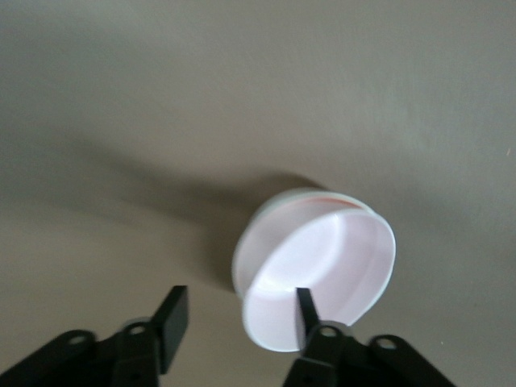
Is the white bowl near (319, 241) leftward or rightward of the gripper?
right
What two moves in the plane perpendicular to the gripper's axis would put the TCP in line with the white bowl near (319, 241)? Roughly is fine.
0.06 m to the right and 0.02 m up
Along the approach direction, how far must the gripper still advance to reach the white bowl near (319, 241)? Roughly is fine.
approximately 0.08 m
